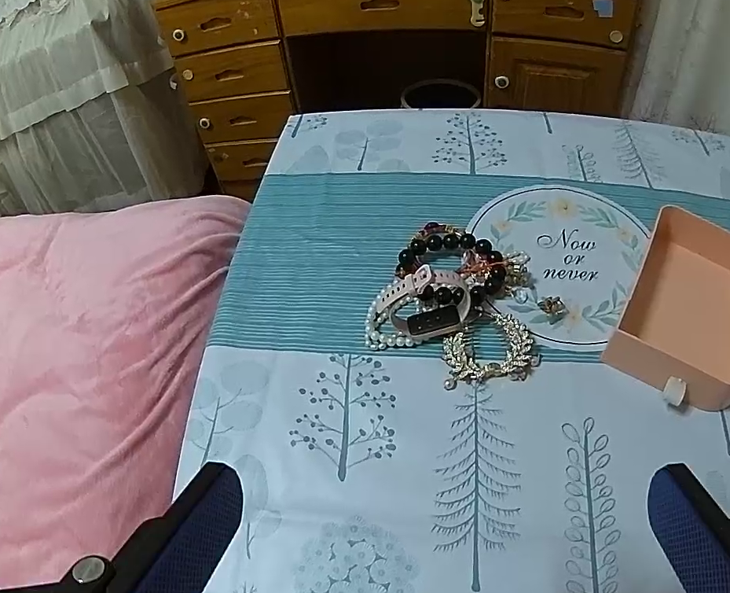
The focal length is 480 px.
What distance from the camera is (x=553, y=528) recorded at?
0.965 ft

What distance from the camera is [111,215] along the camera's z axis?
79.2cm

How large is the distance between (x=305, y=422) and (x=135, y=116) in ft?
3.889

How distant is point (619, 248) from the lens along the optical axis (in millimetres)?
429

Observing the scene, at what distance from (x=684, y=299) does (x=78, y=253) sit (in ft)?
2.873

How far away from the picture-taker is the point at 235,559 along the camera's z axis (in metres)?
0.316

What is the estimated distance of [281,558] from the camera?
31.3cm

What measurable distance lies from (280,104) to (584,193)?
3.216ft

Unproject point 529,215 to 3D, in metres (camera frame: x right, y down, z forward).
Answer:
(0.165, -0.085, 0.470)

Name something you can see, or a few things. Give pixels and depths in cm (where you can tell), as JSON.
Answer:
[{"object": "gold-toned leaf-pattern bracelet", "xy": [490, 353]}, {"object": "round medallion", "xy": [559, 263], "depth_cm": 42.9}, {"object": "peach plastic tray", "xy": [695, 308], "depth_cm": 37.5}, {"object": "smart band", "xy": [418, 308]}, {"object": "quilted pink blanket", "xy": [20, 363]}, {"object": "small gold-toned ornament", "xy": [553, 308], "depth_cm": 38.9}]

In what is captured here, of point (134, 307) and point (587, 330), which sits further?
point (134, 307)

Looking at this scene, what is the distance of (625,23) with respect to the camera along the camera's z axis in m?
0.858

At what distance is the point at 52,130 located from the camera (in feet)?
4.008

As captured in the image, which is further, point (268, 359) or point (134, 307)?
point (134, 307)

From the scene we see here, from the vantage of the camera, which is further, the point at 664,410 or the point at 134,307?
the point at 134,307

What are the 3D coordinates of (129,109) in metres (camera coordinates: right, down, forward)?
(-0.671, -0.520, 1.168)

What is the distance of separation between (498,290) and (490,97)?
87.4 cm

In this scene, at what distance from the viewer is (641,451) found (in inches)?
12.33
